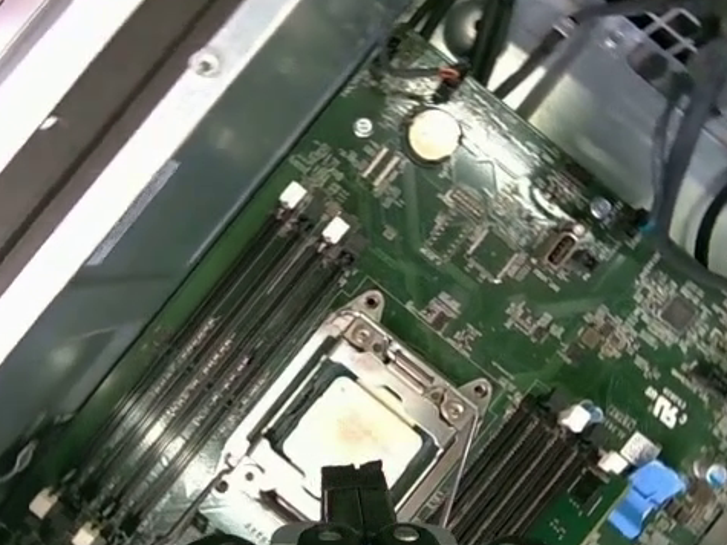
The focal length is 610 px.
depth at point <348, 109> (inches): 10
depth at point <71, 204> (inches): 3
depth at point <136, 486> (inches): 9
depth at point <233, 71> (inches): 4
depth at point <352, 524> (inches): 5
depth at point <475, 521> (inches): 10
